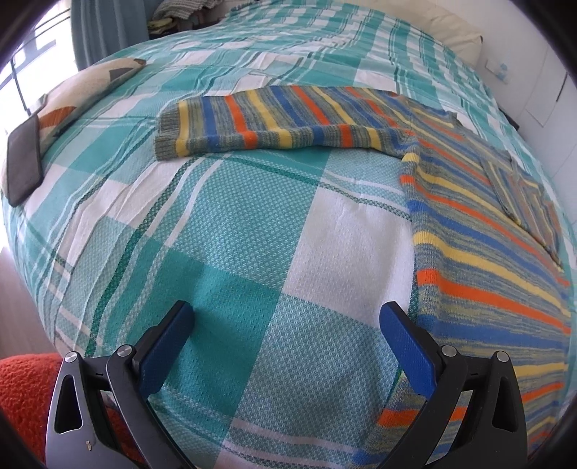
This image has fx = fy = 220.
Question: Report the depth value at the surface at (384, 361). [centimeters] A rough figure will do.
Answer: 9 cm

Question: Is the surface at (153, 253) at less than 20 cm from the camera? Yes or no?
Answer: yes

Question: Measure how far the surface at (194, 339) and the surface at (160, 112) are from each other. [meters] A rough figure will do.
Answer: 0.24 m

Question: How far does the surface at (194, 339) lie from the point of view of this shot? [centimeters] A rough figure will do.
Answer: 10 cm

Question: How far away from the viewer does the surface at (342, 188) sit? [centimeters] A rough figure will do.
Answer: 15 cm

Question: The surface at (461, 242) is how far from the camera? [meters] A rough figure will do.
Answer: 0.13 m

